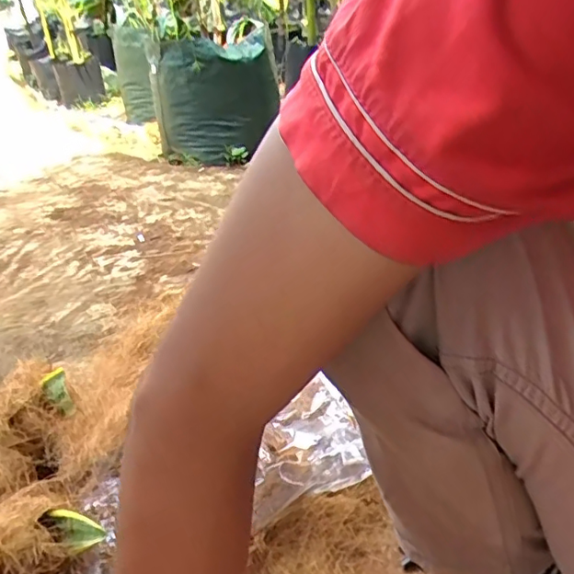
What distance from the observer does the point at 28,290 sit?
1.220 meters

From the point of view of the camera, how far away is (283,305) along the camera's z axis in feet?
0.741

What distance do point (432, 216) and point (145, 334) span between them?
68.4 centimetres

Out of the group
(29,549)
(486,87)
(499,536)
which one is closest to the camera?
(486,87)

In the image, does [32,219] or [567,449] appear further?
[32,219]

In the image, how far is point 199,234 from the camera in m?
1.367

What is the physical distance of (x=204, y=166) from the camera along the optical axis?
1.799 meters

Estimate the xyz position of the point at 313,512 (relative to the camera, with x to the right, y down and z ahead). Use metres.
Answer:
(0.031, 0.265, 0.664)

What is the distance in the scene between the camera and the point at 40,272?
1.289 meters

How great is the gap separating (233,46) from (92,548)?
162.2 centimetres

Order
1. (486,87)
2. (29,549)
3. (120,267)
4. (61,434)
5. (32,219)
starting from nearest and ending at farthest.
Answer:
1. (486,87)
2. (29,549)
3. (61,434)
4. (120,267)
5. (32,219)

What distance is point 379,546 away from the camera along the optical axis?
65.6cm

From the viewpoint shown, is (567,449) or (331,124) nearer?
(331,124)

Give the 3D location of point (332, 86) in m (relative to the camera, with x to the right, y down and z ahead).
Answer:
(0.016, -0.073, 0.205)

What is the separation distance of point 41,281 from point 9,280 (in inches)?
3.04

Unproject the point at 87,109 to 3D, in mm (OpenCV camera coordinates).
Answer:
(-910, -813, 2590)

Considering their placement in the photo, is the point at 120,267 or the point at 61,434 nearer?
the point at 61,434

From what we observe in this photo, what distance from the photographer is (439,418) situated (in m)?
0.282

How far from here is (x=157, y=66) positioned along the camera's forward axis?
5.779ft

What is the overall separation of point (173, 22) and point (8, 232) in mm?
1067

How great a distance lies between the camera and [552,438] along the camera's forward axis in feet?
0.896

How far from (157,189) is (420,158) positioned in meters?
1.537

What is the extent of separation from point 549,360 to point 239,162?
5.503ft
